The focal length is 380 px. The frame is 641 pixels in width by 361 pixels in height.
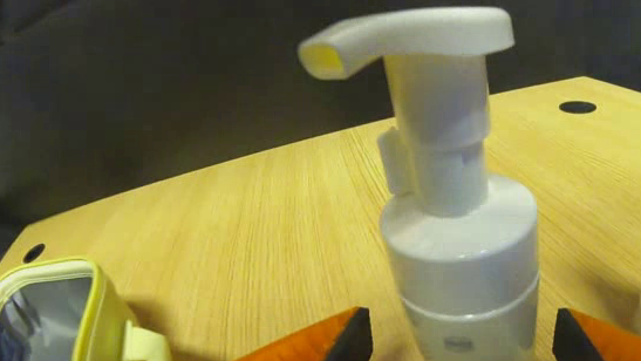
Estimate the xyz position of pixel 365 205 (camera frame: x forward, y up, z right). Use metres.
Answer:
(0.367, -0.028, 0.043)

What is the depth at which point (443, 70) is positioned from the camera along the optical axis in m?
0.074

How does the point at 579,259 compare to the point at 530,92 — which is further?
the point at 530,92

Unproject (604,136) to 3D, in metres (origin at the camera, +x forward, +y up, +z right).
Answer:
(0.342, 0.059, 0.326)

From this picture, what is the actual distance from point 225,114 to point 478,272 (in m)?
0.500

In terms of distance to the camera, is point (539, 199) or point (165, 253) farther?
point (165, 253)

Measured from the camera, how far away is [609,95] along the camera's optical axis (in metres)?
0.444

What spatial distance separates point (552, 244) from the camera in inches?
9.17

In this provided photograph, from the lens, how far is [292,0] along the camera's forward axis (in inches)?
17.50

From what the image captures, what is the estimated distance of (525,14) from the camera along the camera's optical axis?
0.479 meters

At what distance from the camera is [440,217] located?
0.312ft

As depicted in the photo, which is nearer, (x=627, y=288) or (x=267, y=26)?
(x=627, y=288)

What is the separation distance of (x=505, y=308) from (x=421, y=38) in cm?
8.6

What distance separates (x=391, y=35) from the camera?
67mm

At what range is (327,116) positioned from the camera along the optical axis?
21.88 inches

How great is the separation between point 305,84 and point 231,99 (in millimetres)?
109

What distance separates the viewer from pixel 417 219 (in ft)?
0.323

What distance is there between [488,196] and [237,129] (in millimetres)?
495

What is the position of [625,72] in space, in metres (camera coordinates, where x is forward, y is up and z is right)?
(0.543, 0.259, 0.598)

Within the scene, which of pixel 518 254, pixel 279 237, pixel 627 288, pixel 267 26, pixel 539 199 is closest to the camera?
pixel 518 254

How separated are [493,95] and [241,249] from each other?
468 mm

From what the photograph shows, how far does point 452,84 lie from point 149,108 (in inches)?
20.66

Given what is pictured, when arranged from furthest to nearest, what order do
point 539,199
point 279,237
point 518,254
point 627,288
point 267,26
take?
point 267,26, point 279,237, point 539,199, point 627,288, point 518,254
